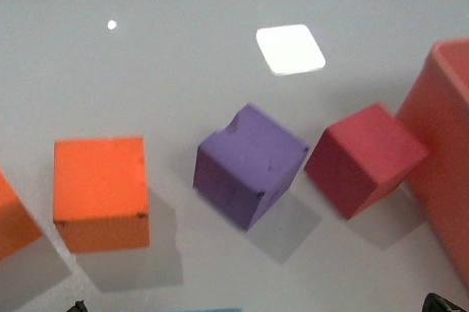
**If this image were projected onto a see-through screen, is the pink cube seen at (365, 153) on the left or right for viewers on the projector's side?**
right

**Would a rule saying the gripper must be to the left of the pink cube seen at (365, 153), in the camera's view, be satisfied?**
yes

